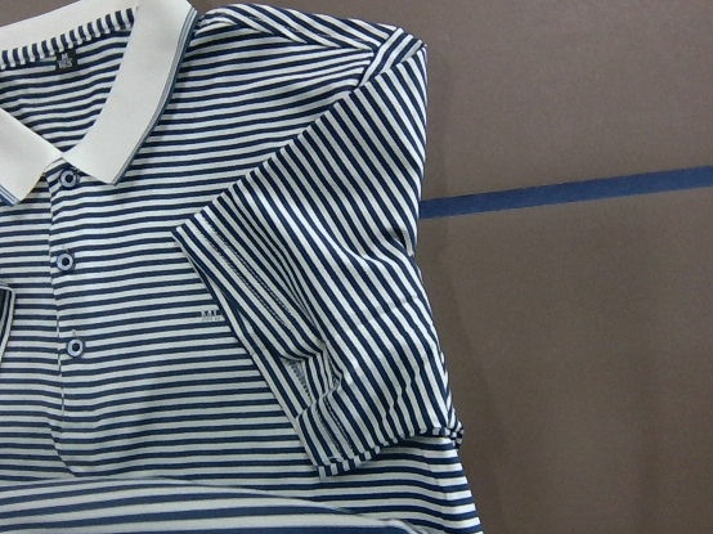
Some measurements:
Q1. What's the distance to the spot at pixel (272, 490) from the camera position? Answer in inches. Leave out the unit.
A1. 11.6

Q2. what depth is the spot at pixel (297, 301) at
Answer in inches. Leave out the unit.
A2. 11.7

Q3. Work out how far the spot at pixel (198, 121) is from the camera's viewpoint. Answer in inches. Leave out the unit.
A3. 13.1

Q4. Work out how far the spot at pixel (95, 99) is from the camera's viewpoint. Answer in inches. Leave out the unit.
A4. 13.8

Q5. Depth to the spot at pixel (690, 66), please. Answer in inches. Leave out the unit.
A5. 11.4

